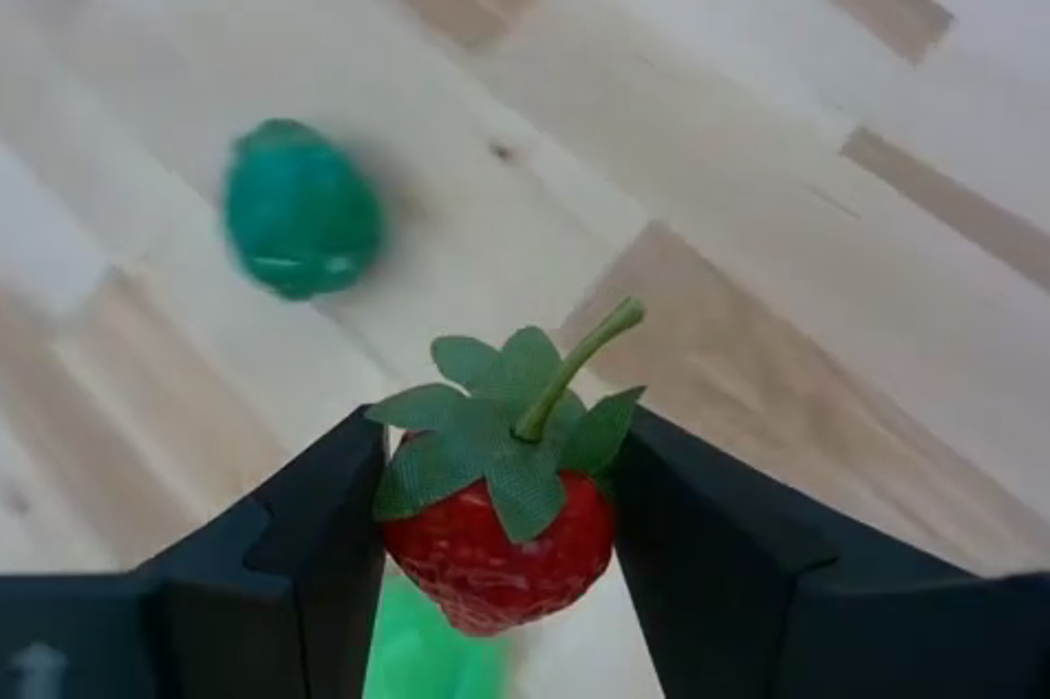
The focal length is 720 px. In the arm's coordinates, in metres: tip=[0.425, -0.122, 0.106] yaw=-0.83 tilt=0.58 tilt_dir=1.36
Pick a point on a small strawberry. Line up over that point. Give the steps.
Small strawberry: pixel (495, 512)
Going straight down, the gripper lands at: (492, 434)
Gap right in the image ≈ 0.007 m
Gap up in the image ≈ -0.007 m
Image right, in the arm's axes = (cos(yaw), sin(yaw)) = (cos(-0.83), sin(-0.83)) = (0.675, -0.738)
Image up, in the arm's axes = (-sin(yaw), cos(yaw)) = (0.738, 0.675)
Move = gap right × image right + gap up × image up = 0.007 × (0.675, -0.738) + (-0.007) × (0.738, 0.675) = (0.000, -0.010) m
Target = tip + move = (0.425, -0.122) + (0.000, -0.010) = (0.425, -0.132) m
Length of the move = √(0.000² + (-0.010)²) = 0.010 m
Lined up already (within 0.02 m)? 0.010 < 0.02, so yes
